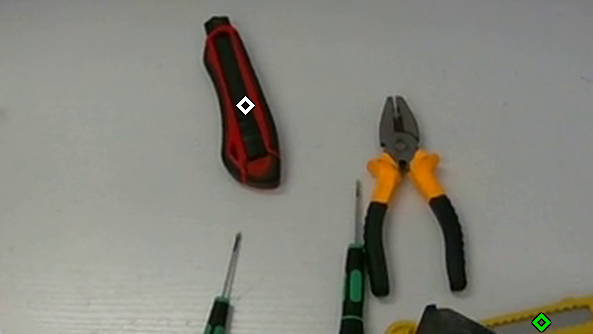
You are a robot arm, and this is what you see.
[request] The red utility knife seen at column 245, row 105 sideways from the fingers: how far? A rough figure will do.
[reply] 1 in right
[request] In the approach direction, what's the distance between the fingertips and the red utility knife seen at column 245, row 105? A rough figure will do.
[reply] 12 in
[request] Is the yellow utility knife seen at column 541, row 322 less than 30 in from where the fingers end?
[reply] yes
